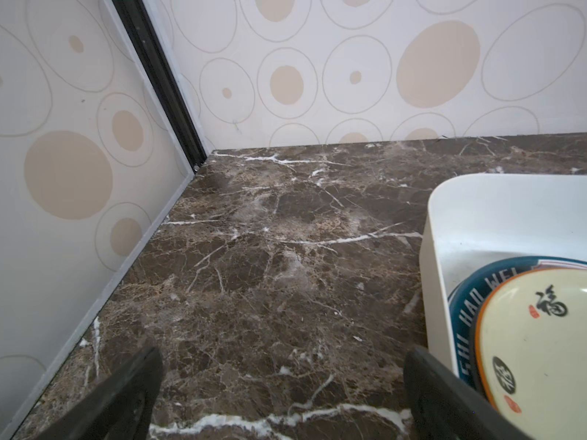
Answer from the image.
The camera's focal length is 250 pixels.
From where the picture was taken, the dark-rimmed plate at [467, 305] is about 19.4 cm away.
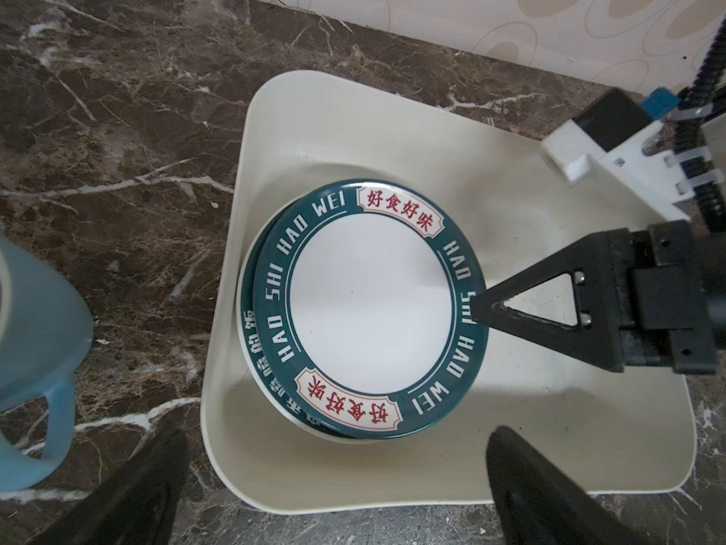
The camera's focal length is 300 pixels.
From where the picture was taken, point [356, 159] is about 29.3 cm away.
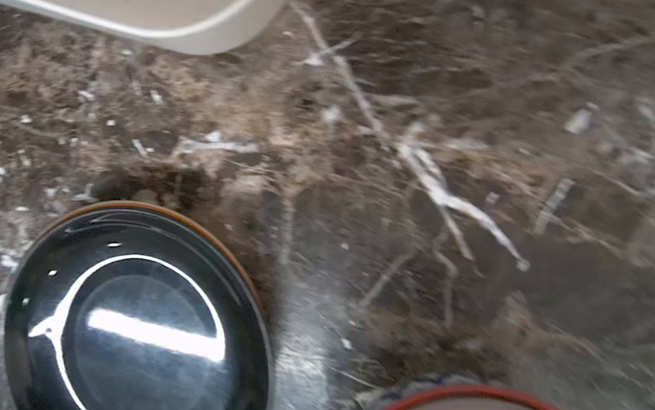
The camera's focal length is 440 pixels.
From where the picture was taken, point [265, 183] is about 23.1 cm away.
